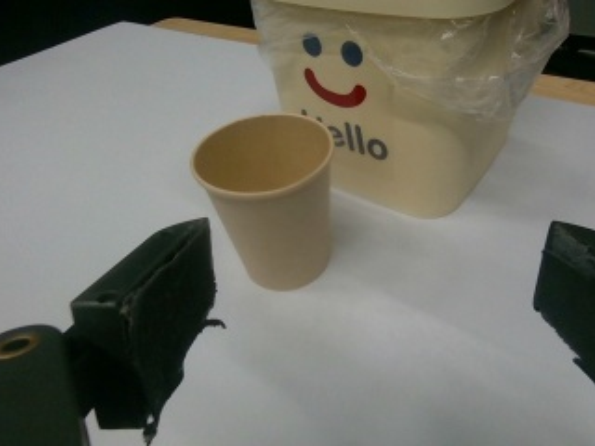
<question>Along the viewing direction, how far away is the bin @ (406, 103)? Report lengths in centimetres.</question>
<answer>22.0 cm or so.</answer>
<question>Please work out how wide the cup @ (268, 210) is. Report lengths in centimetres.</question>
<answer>About 5.8 cm across.</answer>
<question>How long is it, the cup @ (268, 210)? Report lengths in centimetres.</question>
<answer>close to 9.7 cm</answer>
